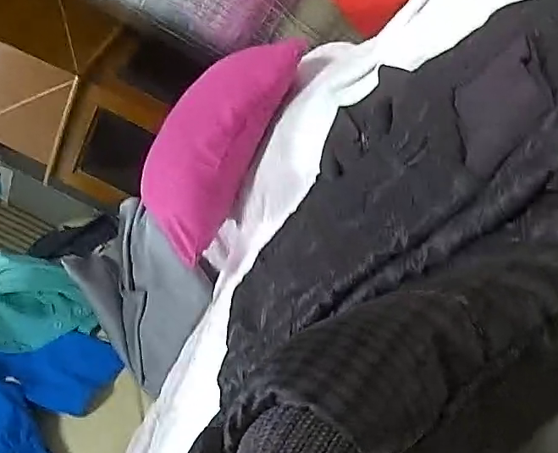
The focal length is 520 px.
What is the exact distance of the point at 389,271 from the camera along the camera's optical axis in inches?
14.16

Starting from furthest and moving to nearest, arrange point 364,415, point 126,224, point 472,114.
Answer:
point 126,224
point 472,114
point 364,415

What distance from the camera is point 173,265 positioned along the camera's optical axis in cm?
97.4

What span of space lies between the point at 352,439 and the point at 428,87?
441 mm

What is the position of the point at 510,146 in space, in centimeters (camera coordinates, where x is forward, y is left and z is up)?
(31.0, -14.7, 5.4)

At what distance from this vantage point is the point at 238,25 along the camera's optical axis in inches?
45.78

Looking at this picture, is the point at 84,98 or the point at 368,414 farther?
the point at 84,98

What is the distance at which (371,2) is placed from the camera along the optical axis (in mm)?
823

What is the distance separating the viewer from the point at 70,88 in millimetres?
1136

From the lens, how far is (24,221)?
365.1 cm

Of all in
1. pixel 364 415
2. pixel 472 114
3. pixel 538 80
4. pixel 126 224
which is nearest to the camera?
pixel 364 415

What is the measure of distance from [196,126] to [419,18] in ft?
1.248

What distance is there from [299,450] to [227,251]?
85.6 cm

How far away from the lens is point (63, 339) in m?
1.007

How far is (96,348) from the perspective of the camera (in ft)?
3.286

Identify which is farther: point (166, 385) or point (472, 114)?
point (166, 385)

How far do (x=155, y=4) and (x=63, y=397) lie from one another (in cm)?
89.5

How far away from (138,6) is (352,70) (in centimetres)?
64.0

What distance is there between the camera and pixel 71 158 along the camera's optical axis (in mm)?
1309

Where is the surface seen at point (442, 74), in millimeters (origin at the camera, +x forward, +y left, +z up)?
(462, -153, 146)

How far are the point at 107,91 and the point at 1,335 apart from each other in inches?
23.42

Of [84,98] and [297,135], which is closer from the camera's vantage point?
[297,135]

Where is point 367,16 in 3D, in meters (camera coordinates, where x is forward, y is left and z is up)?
(0.844, -0.153, 0.365)
